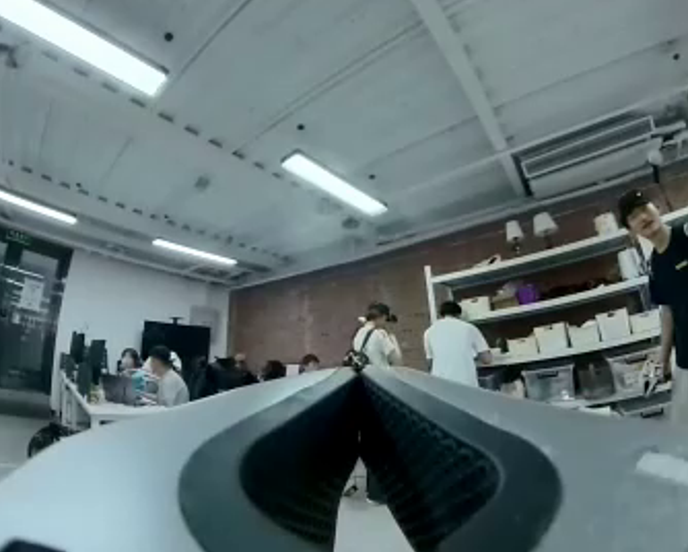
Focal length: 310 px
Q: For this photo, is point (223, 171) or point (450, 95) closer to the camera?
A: Point (450, 95)
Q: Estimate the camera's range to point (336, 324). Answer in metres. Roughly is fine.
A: Approximately 4.8 m
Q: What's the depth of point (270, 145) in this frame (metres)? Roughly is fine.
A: Approximately 2.6 m
